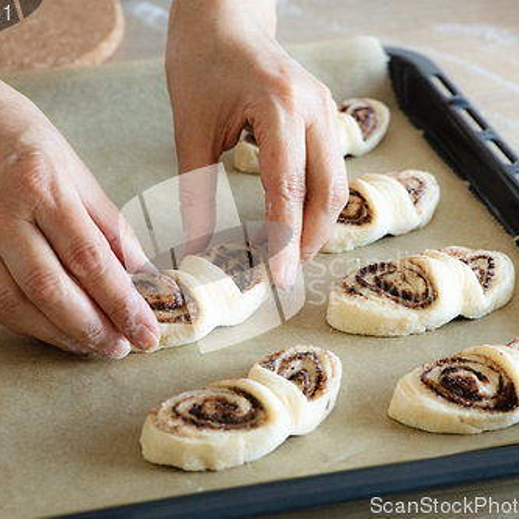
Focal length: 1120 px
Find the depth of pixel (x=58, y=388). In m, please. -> 0.495 metres
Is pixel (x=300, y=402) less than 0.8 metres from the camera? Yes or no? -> yes
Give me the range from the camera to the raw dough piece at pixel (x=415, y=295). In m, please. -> 0.535 metres
